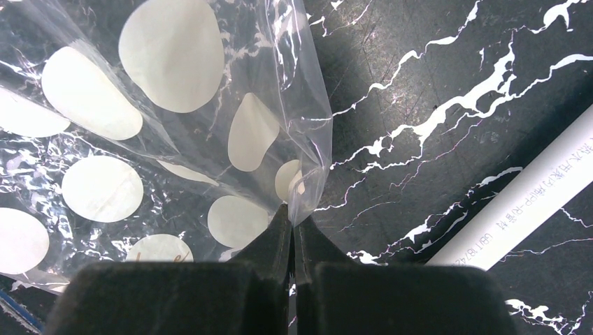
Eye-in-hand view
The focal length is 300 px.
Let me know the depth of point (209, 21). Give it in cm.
Its depth is about 16.6 centimeters.
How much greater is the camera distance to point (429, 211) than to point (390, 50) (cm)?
3.1 centimeters more distance.
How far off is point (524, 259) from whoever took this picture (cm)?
It's 20.0 centimeters away.
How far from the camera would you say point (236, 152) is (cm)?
It's roughly 18.2 centimeters from the lens.
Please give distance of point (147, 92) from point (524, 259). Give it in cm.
Roughly 25.8 centimeters.
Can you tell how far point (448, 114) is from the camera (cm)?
17.3 centimeters or so.
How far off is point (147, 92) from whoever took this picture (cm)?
It's 16.6 centimeters away.
